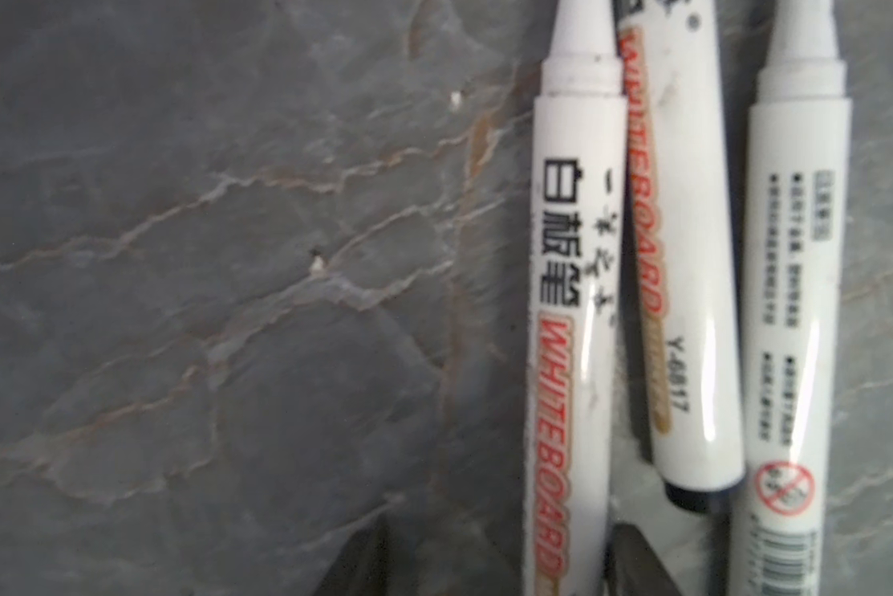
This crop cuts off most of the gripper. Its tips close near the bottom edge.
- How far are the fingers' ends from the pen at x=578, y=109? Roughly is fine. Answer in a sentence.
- The straight-line distance between the gripper tips and the pen at x=578, y=109 is 7 cm.
